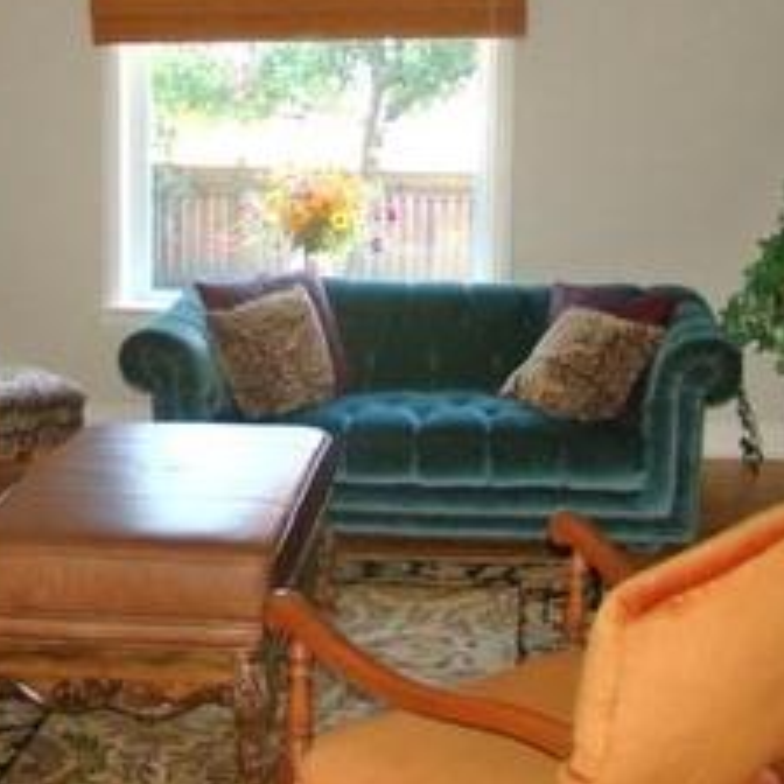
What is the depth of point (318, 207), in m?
5.34
